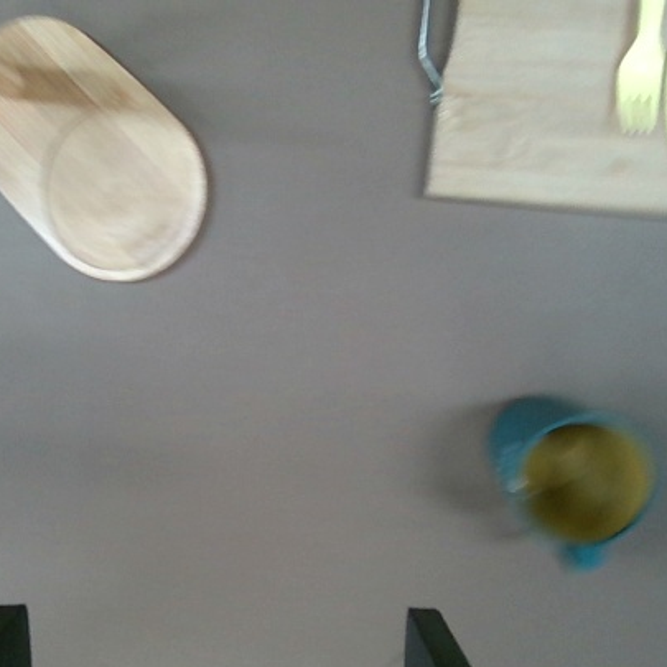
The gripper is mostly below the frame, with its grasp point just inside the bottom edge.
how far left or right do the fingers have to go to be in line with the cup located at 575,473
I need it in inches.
9.5 inches to the right
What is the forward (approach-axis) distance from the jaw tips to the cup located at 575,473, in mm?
297 millimetres
